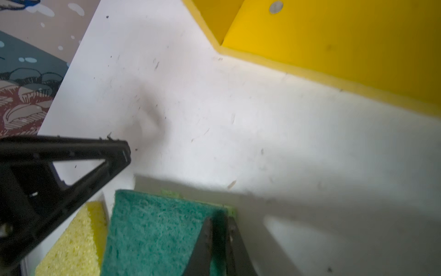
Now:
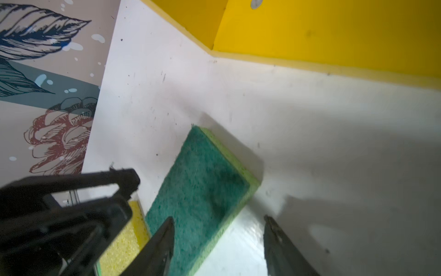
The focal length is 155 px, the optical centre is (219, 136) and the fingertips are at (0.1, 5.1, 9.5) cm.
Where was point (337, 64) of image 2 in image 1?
[355, 82]
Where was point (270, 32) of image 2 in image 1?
[288, 39]
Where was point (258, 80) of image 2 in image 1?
[267, 85]
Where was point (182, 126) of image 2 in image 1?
[172, 121]
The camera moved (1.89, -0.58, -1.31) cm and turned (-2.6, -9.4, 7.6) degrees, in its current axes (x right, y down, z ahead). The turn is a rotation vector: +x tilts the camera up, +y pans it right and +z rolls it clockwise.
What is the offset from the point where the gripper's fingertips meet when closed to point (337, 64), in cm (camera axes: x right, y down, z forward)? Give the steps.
Match in image 1: (355, 82)
Lens distortion: small
With the camera's turn undone = (355, 82) rotated by (2.6, 9.4, -7.6) degrees = (401, 40)
Disparity in x = 401 - 337 = 64 px
Pixels from centre = 401 - 219 = 182 px
Depth = (focal length × move right - pixels from centre × move ahead) / disparity = (155 × 1.89 - 182 × (-1.31)) / 64 = (292.95 - (-238.42)) / 64 = 531.37 / 64 = 8.3 cm
Right of the camera ≈ 6.4 cm
Down from the camera ≈ -3.6 cm
Offset = (right, down, depth) - fingertips = (6.4, -3.6, 8.3) - (0.1, 5.1, 9.5) = (6.3, -8.7, -1.2) cm
Between the fingers? no
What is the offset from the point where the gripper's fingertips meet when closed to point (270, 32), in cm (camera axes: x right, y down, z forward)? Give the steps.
Match in image 1: (288, 39)
Lens distortion: small
With the camera's turn undone = (288, 39) rotated by (2.6, 9.4, -7.6) degrees = (308, 8)
Disparity in x = 308 - 270 = 38 px
Pixels from centre = 308 - 219 = 89 px
Depth = (focal length × move right - pixels from centre × move ahead) / disparity = (155 × 1.89 - 89 × (-1.31)) / 38 = (292.95 - (-116.59)) / 38 = 409.54 / 38 = 10.8 cm
Right of the camera ≈ 3.6 cm
Down from the camera ≈ -6.7 cm
Offset = (right, down, depth) - fingertips = (3.6, -6.7, 10.8) - (0.1, 5.1, 9.5) = (3.5, -11.8, 1.3) cm
Between the fingers? no
